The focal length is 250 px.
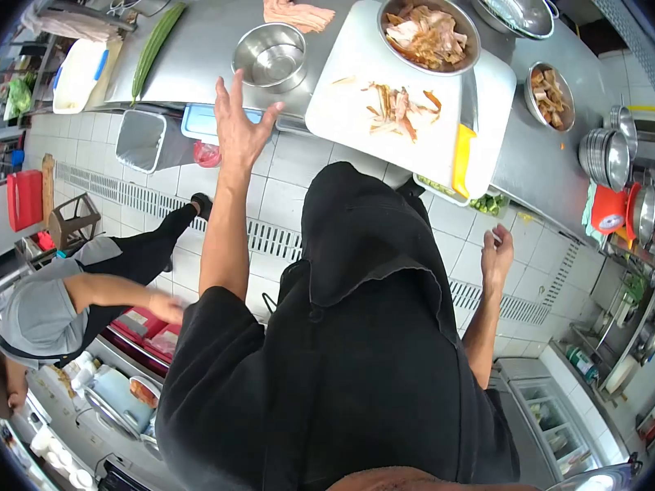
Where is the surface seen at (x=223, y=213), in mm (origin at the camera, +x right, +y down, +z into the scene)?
(-165, -51, 372)

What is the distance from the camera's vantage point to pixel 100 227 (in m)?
1.57

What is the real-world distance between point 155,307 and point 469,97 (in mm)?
998

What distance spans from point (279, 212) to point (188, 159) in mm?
592

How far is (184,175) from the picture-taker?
1380 mm

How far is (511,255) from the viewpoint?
1.312ft

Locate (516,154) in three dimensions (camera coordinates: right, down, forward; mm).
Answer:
(440, -213, 435)

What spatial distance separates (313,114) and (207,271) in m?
0.34

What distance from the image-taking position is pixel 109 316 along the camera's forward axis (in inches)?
24.21

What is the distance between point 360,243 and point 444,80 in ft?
1.21

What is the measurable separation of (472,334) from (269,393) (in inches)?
15.32

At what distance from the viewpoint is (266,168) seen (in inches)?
52.02

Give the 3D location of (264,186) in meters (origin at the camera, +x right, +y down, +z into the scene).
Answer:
(-0.357, -0.334, 1.368)

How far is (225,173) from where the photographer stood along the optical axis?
14.84 inches

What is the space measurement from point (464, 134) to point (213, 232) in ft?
1.58

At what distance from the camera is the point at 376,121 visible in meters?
0.42

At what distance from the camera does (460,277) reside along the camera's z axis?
1444mm

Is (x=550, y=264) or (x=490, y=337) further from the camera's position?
(x=550, y=264)

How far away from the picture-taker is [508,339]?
161.5 cm
